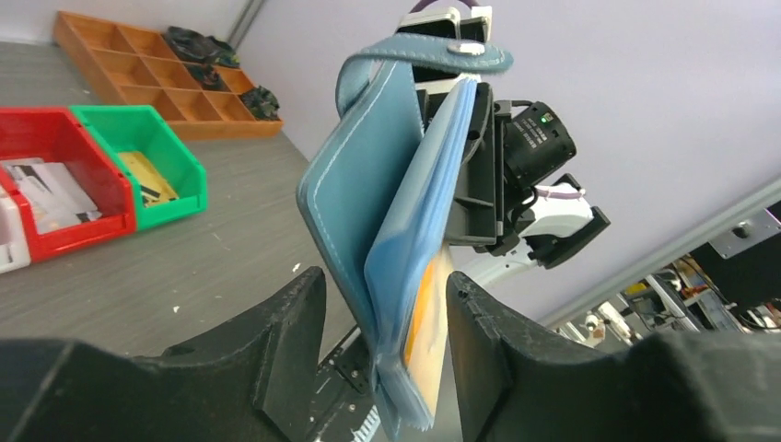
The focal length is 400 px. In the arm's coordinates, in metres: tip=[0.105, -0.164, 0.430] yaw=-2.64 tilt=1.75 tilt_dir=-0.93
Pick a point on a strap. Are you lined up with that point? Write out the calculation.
Strap: pixel (432, 52)
Spot straight below the gripper: below the picture
Gap right in the picture ≈ -0.038 m
Gap up in the picture ≈ 0.004 m
Picture right, in the arm's axes = (cos(yaw), sin(yaw)) = (cos(-2.64), sin(-2.64)) = (-0.877, -0.481)
Picture up, in the arm's axes = (-sin(yaw), cos(yaw)) = (0.481, -0.877)
Move = gap right * picture right + gap up * picture up = -0.038 * (-0.877, -0.481) + 0.004 * (0.481, -0.877) = (0.035, 0.015) m
Goal = tip + move = (0.105, -0.164) + (0.035, 0.015) = (0.140, -0.149) m
Length of the move = sqrt(0.035^2 + 0.015^2) = 0.038 m
Lined up (within 0.02 m)? 0.038 >= 0.02, so no
